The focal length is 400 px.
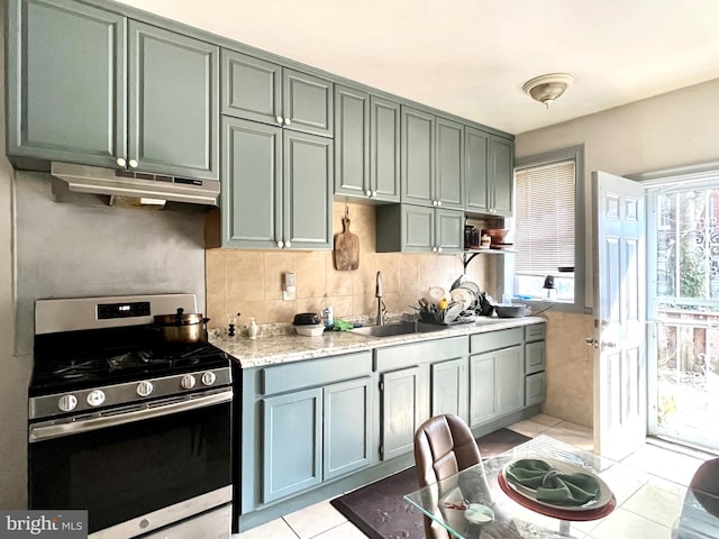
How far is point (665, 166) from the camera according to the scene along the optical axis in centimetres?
289

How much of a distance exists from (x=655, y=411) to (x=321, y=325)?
8.87 feet

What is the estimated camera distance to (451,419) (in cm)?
148

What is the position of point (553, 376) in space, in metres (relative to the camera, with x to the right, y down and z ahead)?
(1.74, 0.96, 3.57)

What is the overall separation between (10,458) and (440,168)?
3.18 meters

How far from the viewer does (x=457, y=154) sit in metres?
3.34

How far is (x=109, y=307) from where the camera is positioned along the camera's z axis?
81.9 inches

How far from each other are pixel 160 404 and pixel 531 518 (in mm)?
1452

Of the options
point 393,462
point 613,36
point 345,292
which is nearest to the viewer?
point 613,36

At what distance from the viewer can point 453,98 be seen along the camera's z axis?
2.96 meters

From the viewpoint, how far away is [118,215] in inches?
85.2

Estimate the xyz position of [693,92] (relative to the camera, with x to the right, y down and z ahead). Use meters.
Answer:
(2.31, -1.22, 2.75)

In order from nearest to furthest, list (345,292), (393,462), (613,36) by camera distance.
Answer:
(613,36) → (393,462) → (345,292)

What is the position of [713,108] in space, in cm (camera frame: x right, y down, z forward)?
(237, -108, 266)

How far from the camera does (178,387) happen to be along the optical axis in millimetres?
1723

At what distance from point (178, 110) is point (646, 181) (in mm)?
3235

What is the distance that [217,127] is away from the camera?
7.07 ft

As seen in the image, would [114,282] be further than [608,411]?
No

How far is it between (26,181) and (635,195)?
3768 millimetres

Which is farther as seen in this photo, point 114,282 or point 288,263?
point 288,263

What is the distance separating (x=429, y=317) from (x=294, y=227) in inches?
54.5

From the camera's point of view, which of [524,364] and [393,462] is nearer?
[393,462]

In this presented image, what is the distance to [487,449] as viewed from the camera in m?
2.92
